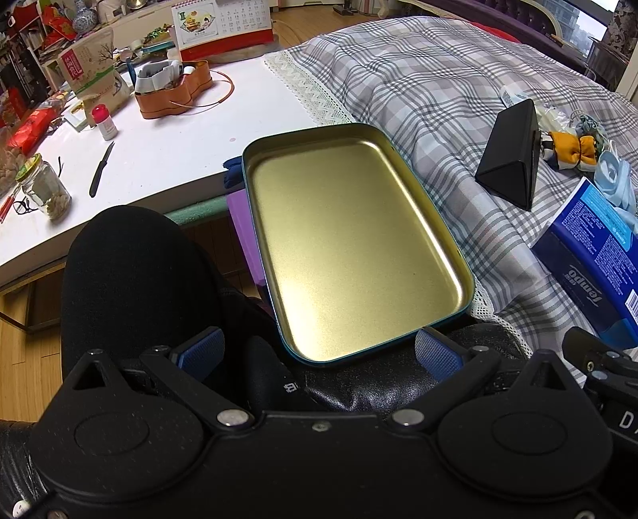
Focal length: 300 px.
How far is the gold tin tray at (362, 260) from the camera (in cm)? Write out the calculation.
Physical span ≈ 20.2 cm
Opposite edges: (262, 261), (434, 205)
Span in pixels = √((434 − 262)² + (261 − 205)²) = 181 px
Depth = focal length × physical span ÷ span in pixels = 300 × 20.2 ÷ 181 = 33.5 cm
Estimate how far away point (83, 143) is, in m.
0.48
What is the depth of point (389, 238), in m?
0.33
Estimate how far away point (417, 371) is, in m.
0.24
